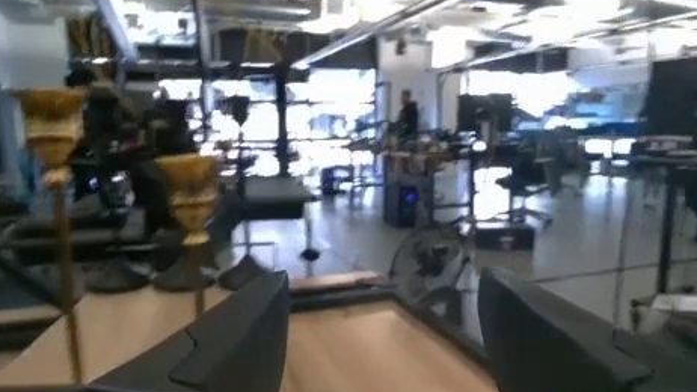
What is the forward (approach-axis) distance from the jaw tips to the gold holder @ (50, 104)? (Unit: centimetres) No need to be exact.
Still 14cm.
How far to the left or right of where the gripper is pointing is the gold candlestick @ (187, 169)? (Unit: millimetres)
It's 88mm to the left.
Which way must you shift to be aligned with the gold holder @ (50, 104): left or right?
Left, that's it.
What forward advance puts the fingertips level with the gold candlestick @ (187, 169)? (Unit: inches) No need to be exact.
Still 5in.
